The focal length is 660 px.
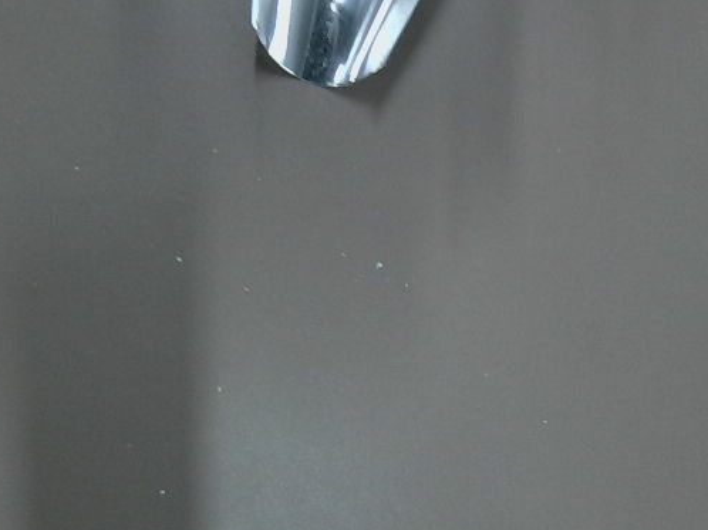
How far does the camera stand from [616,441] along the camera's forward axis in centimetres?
35.6

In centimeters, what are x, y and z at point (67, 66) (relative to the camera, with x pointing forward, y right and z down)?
(32.7, -14.5, -10.1)

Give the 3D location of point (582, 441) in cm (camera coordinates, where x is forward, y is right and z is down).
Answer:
(35.5, 12.1, 9.4)

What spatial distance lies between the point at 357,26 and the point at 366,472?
0.227 m

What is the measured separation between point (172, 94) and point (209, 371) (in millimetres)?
143

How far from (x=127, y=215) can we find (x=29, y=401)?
10.6 centimetres

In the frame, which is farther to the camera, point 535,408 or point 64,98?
point 535,408

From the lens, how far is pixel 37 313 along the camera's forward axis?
1.085ft

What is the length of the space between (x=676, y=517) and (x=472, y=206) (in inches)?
7.92

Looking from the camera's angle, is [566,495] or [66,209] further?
[566,495]

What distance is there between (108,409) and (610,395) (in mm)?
262

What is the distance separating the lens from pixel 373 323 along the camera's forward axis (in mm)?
344

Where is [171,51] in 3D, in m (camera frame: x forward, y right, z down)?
(0.331, -0.093, -0.109)

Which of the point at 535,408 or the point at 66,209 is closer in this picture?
the point at 66,209

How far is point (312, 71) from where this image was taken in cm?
32.7

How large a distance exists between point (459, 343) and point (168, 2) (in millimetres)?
231

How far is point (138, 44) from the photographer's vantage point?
330 millimetres

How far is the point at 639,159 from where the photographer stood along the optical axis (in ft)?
1.153

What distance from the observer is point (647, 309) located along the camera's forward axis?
354 millimetres

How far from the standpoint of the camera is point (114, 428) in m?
0.336

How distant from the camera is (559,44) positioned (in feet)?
1.134
